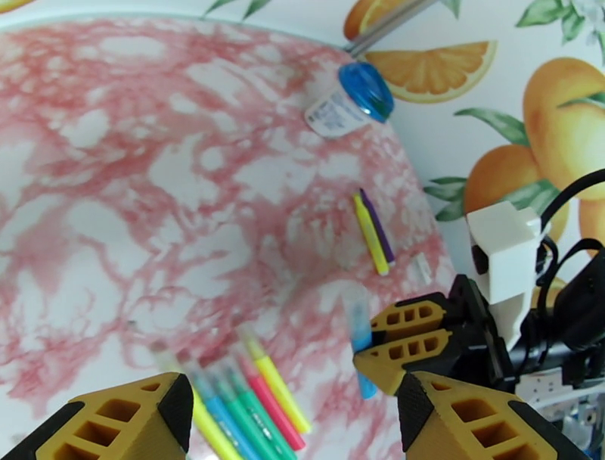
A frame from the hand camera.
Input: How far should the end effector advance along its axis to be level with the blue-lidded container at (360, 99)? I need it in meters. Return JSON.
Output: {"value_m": 0.350}
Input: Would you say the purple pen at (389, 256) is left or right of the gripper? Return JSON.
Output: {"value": "right"}
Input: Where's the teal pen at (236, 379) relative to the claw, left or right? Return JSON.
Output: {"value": "left"}
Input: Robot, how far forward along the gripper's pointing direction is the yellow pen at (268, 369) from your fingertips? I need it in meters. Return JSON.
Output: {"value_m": 0.126}
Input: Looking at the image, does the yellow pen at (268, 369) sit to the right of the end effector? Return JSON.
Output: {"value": false}
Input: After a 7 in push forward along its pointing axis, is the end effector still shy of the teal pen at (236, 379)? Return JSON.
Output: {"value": false}
